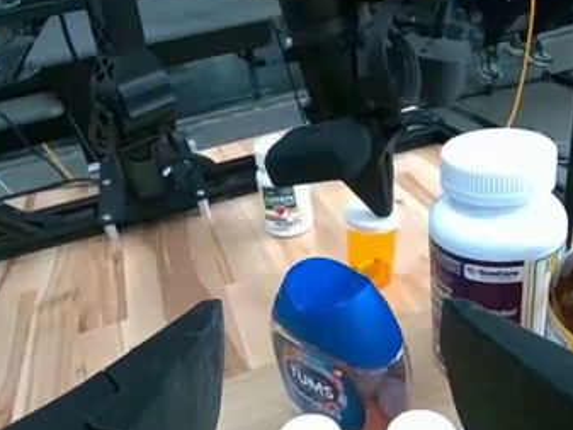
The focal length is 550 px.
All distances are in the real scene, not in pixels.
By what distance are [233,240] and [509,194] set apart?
14.02 inches

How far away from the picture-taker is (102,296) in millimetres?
503

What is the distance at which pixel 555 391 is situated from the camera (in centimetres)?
6.7

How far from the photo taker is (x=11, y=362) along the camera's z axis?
0.438m

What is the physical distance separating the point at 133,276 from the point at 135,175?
0.448ft

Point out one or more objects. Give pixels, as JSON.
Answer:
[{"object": "white cap", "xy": [364, 215]}]

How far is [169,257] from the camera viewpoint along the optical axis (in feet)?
1.792

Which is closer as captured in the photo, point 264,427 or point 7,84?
point 264,427

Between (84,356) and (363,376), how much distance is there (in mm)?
283

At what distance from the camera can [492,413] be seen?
0.084 m

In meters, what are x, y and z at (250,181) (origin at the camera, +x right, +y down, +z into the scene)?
(-0.042, -0.040, 0.652)

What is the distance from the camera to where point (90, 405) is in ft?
0.208

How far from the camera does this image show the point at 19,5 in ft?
10.460

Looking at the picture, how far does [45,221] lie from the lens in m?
0.614

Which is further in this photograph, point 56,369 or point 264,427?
point 56,369

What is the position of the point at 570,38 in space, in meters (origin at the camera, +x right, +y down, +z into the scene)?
(1.843, -1.148, 3.565)

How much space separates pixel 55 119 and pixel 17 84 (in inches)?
5.20

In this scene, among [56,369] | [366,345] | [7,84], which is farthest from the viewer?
[7,84]
